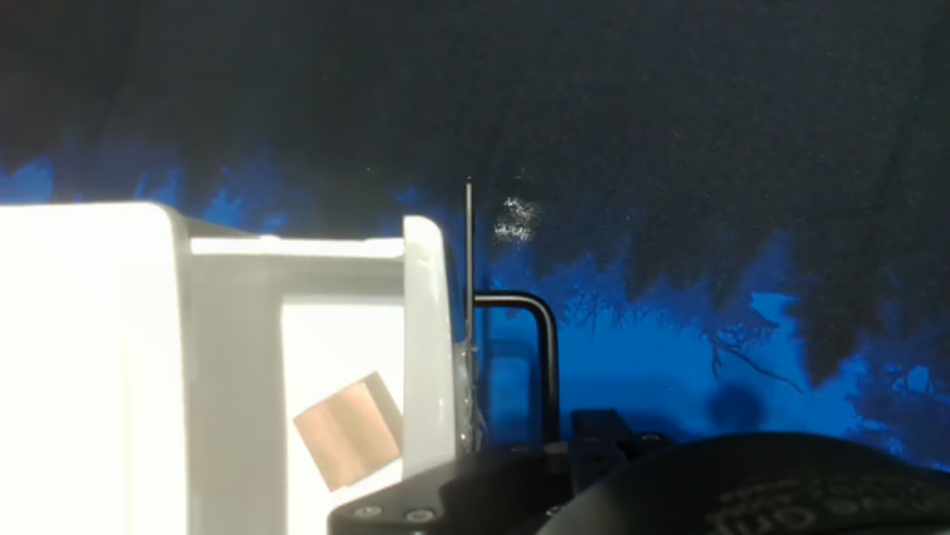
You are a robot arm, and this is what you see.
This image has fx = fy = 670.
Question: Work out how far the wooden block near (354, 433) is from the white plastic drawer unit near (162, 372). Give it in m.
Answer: 0.079

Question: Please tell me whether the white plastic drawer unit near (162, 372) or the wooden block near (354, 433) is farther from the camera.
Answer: wooden block

